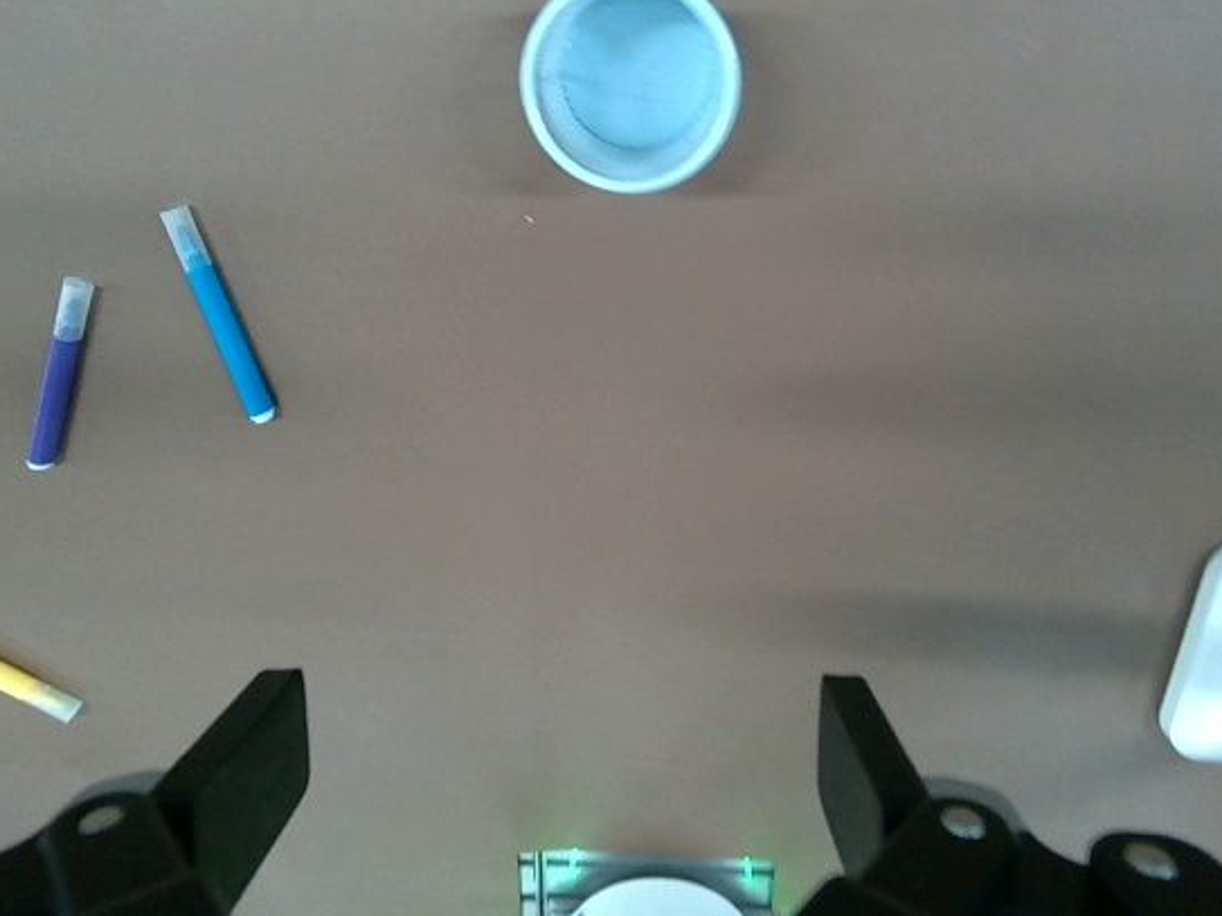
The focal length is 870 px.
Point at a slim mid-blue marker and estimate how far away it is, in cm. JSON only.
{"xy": [208, 286], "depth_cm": 49.7}
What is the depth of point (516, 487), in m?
0.544
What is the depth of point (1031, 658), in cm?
57.6
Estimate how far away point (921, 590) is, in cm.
56.0
